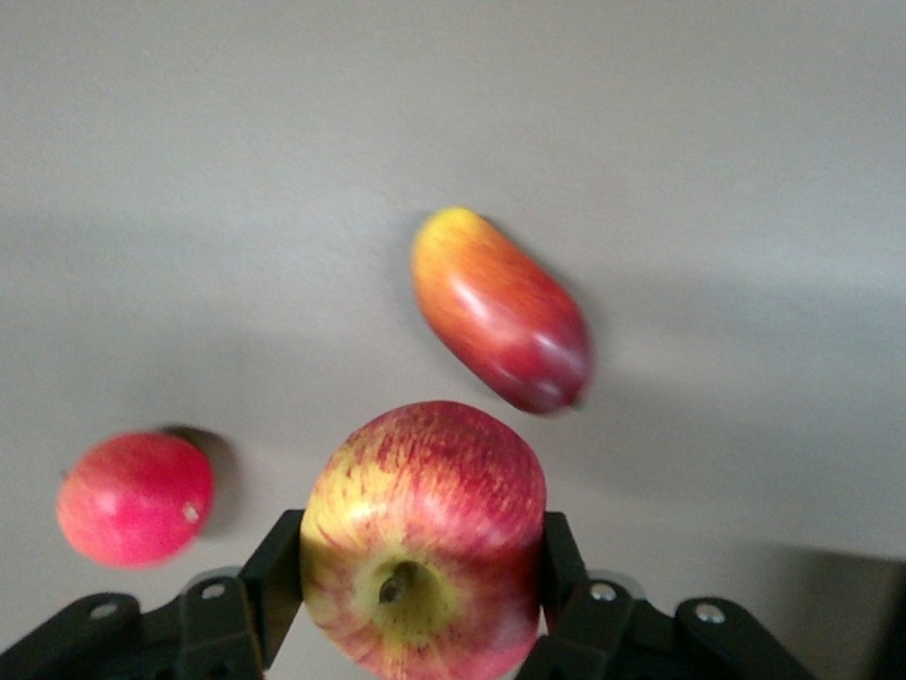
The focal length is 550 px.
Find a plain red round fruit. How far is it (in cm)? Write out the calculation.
Pixel: (136, 500)
Opposite edges: (135, 431), (135, 568)
Span in pixels = 568 - 431 = 137 px
Actual span ≈ 7.6 cm
Distance = focal length · actual span / span in pixels = 550 · 7.6 / 137 = 30.5 cm
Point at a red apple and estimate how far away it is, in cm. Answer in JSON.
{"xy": [425, 527], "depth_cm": 12.7}
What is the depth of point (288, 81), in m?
0.312
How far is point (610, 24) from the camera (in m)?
0.290
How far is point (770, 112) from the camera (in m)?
0.287
